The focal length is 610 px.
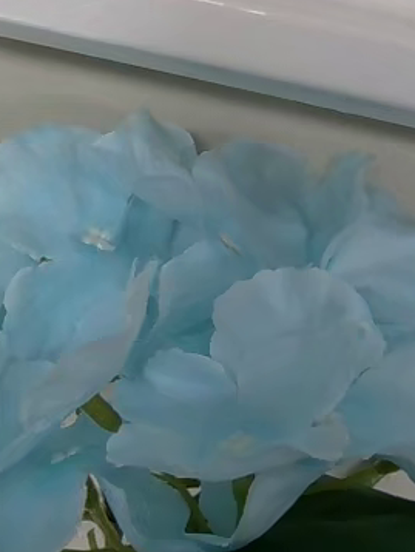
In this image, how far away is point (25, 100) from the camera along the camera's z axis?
5.88 inches

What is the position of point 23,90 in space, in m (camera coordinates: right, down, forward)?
(-0.046, -0.047, 0.148)

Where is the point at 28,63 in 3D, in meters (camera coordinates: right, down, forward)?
(-0.045, -0.053, 0.145)

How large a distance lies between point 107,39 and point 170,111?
0.104 ft

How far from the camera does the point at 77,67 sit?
0.145m

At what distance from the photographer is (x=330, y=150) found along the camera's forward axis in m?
0.153

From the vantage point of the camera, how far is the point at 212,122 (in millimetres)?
151

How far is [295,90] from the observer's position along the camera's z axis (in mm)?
128

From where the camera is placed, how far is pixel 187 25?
121 mm

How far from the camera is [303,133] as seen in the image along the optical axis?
0.498ft

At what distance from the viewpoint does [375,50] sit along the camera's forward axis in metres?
0.125

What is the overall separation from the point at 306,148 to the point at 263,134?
1.2cm

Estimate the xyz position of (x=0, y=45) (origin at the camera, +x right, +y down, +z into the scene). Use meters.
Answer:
(-0.051, -0.057, 0.143)

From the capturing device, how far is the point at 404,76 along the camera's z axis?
126 mm
